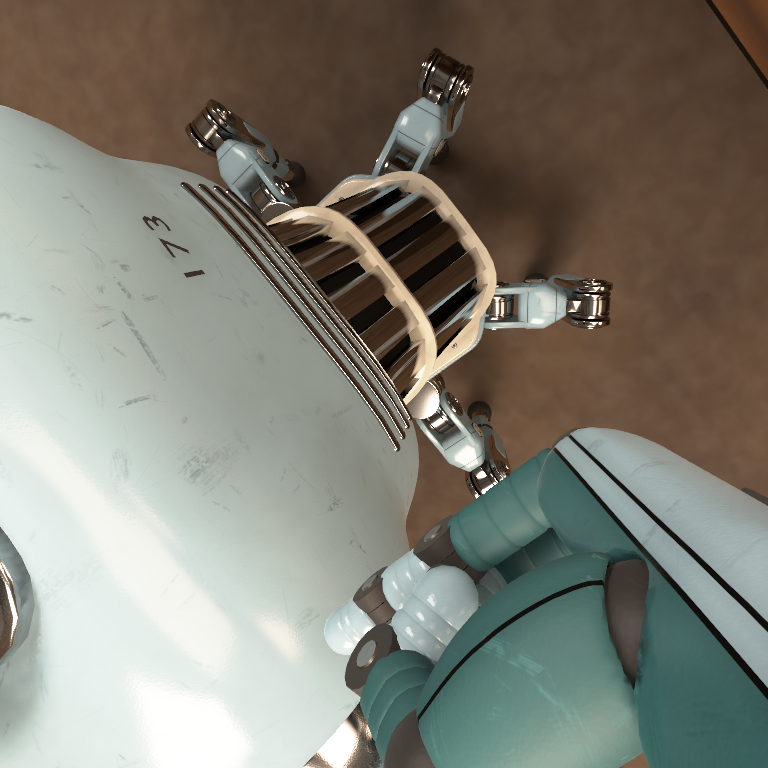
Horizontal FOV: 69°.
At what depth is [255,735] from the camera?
189mm

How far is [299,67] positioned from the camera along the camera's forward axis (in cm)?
100.2

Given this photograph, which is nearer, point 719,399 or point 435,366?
point 435,366

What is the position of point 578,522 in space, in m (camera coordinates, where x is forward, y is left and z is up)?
(0.093, -0.032, -0.023)

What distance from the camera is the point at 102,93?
1.094 m

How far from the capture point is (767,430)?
1.012 m

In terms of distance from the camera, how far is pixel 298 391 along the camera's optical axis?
26.0 cm

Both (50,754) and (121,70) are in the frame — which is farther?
(121,70)

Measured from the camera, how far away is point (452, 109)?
76.7cm

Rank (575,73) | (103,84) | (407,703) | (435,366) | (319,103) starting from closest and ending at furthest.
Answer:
1. (407,703)
2. (435,366)
3. (575,73)
4. (319,103)
5. (103,84)

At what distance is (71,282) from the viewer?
191mm

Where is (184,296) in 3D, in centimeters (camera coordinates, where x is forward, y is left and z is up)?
(23.2, 8.2, 3.6)

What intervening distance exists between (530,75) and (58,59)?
897 mm

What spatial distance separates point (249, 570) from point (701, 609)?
156mm

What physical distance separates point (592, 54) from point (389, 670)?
3.417ft

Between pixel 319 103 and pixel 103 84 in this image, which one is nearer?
pixel 319 103

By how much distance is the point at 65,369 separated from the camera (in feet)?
0.588

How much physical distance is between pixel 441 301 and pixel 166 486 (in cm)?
50.2

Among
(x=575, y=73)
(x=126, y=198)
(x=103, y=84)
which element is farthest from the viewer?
(x=103, y=84)

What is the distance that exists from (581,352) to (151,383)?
95.9 centimetres

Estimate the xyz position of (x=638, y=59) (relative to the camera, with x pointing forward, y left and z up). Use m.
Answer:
(0.890, -0.403, 0.513)

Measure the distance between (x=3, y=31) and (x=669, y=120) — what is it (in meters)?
1.247

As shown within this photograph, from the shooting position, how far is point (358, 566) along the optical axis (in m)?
0.224
